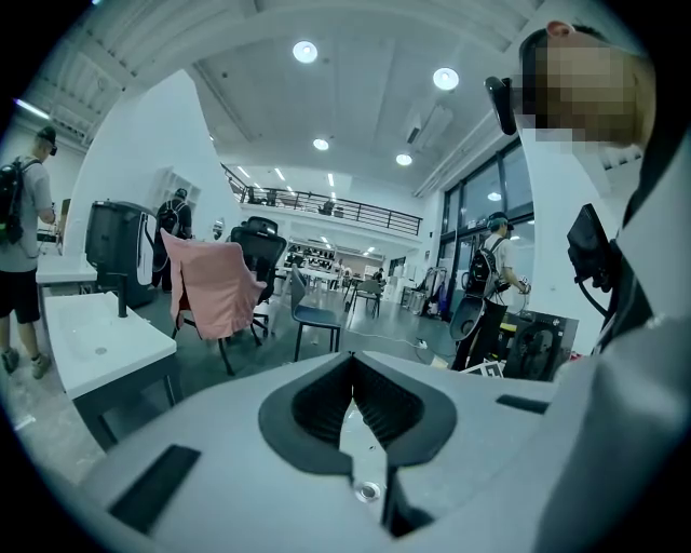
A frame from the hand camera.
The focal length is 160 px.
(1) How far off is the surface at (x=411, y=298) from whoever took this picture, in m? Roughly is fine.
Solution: 4.86 m from the camera.
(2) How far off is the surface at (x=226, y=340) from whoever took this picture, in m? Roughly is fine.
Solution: 1.22 m from the camera.
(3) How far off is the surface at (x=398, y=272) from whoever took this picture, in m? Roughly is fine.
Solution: 6.43 m from the camera.
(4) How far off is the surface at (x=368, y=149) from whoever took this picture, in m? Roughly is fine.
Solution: 5.06 m from the camera.
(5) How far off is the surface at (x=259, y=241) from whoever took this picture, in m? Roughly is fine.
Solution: 1.35 m from the camera.
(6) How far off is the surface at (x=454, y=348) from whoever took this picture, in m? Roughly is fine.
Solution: 2.11 m from the camera.
